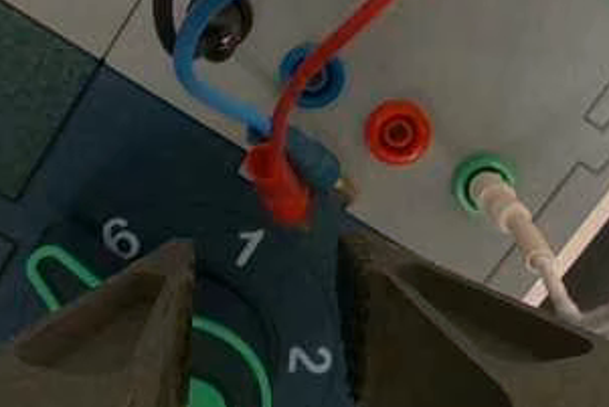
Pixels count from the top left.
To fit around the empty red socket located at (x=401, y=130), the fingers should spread 1.5 cm.
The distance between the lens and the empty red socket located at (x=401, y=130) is 18.4 cm.
